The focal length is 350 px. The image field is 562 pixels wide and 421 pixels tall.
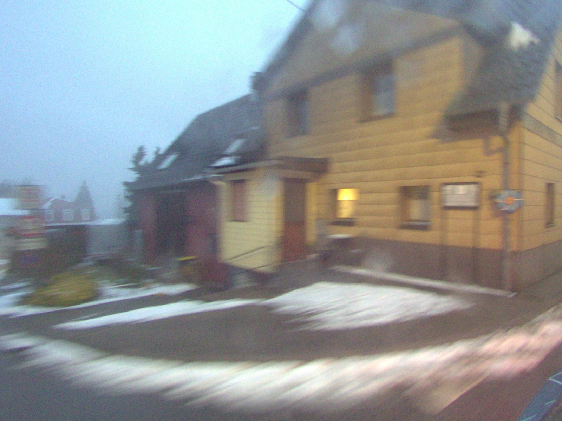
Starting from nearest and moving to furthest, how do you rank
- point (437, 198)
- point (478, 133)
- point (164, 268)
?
point (478, 133) < point (437, 198) < point (164, 268)

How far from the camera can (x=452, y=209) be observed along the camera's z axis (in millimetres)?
6851

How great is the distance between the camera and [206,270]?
14.1 metres

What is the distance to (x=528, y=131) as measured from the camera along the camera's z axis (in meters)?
6.04

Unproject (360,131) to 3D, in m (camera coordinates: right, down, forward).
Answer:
(1.93, -1.87, 8.47)

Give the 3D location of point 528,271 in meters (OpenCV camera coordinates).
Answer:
(4.33, 1.02, 6.14)

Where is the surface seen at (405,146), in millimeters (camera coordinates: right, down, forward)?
(2707, -1335, 7591)

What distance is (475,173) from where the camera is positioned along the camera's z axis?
655cm

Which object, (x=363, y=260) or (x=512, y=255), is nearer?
(x=512, y=255)

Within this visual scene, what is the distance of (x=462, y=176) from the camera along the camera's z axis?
6.71 m

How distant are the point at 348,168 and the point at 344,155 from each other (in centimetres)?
36

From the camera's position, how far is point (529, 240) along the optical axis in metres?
6.22

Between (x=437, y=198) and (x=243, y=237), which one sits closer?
(x=437, y=198)

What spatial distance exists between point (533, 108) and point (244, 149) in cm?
749

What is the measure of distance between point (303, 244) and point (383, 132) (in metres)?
3.44

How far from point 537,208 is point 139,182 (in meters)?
17.0

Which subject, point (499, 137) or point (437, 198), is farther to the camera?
point (437, 198)

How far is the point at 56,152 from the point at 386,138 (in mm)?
9010

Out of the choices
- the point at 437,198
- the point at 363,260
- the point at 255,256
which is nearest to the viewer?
the point at 437,198

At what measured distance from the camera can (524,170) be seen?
597 centimetres

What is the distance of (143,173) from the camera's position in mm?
19466

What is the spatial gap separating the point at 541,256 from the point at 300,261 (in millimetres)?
5186

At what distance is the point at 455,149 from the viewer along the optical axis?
680 cm
